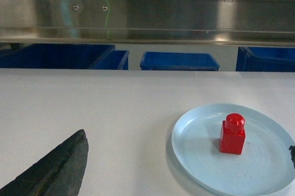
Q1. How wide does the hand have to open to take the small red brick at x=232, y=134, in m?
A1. 0.033

